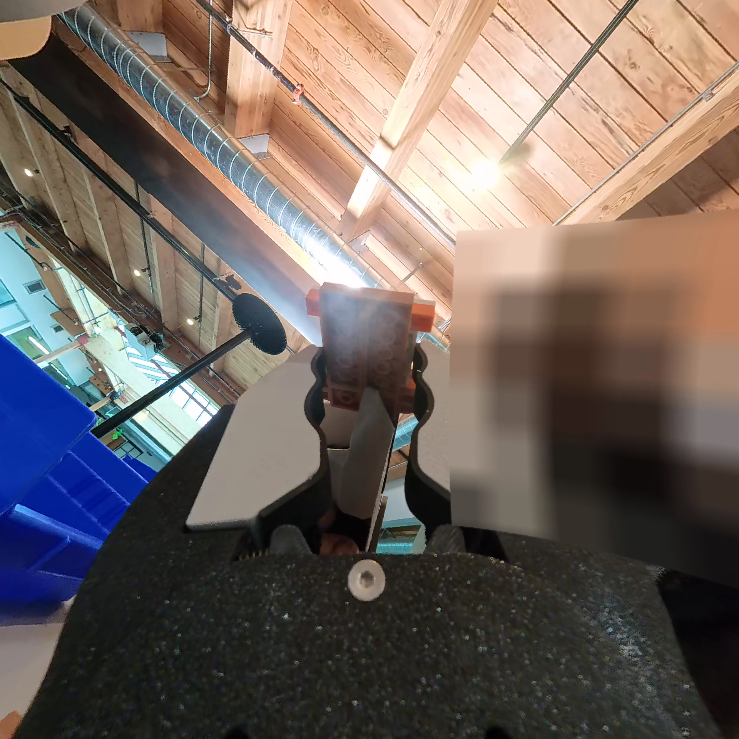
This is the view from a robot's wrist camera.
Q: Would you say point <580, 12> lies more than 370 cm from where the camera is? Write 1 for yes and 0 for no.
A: 0
